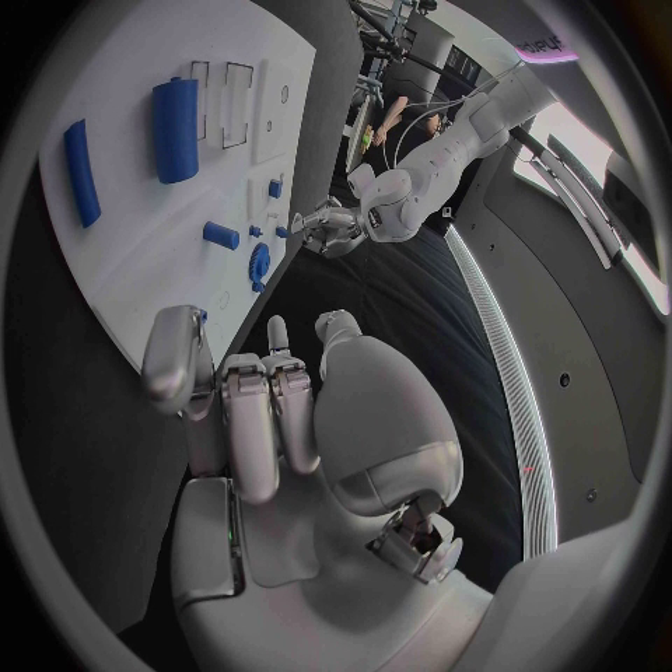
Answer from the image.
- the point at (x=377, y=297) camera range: 1076 mm.
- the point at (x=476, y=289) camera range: 1704 mm.
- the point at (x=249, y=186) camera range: 208 mm.
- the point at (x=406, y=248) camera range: 1699 mm.
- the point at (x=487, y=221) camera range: 1643 mm.
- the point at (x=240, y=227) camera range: 224 mm.
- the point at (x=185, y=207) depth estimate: 119 mm.
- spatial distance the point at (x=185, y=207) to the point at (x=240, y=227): 108 mm.
